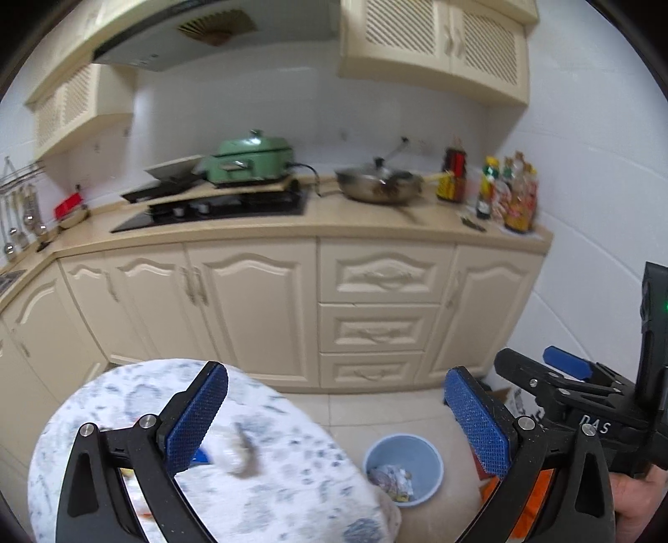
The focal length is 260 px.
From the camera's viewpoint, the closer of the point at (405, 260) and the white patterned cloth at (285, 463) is the white patterned cloth at (285, 463).
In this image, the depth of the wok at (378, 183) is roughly 85.7 centimeters.
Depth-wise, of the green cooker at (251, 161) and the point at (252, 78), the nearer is the green cooker at (251, 161).
